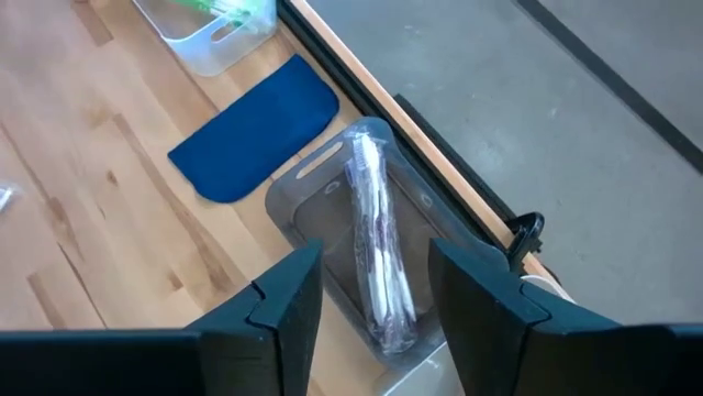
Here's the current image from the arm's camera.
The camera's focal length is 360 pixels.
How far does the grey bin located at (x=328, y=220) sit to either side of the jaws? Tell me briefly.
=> Roughly 0.033m left for the grey bin located at (x=328, y=220).
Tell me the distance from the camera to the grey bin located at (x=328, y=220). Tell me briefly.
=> Close to 0.390m.
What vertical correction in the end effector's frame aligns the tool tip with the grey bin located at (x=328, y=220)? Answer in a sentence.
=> The up/down move of the end effector in its own frame that lines it up with the grey bin located at (x=328, y=220) is 0.107m down.
